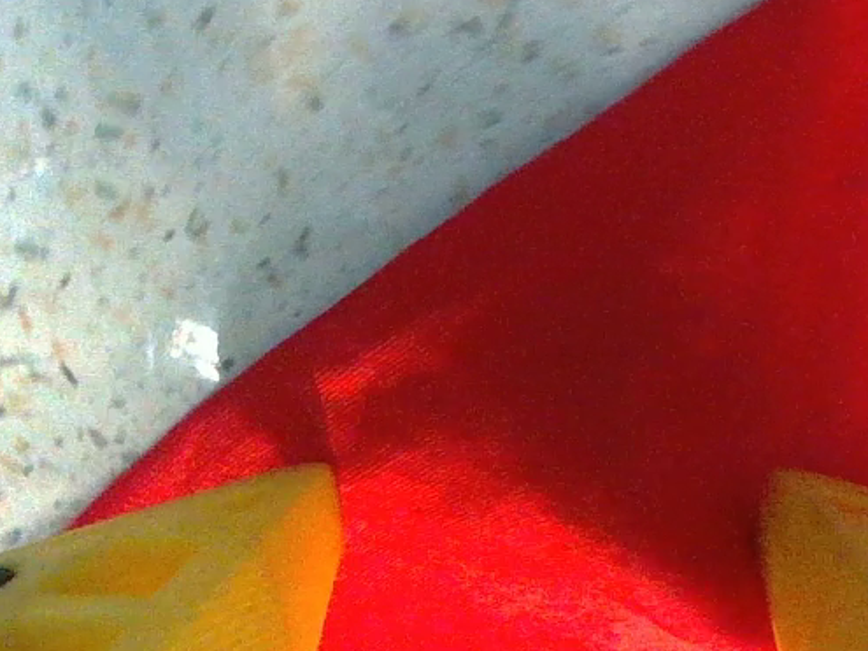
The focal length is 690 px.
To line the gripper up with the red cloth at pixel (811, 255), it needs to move 0.035 m right.
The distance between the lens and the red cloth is 0.090 m.
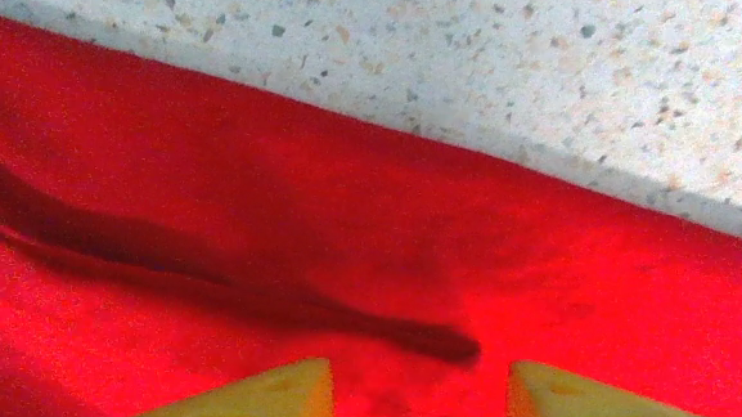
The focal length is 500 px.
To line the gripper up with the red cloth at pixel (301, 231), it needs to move 0.027 m left.
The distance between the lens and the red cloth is 0.117 m.
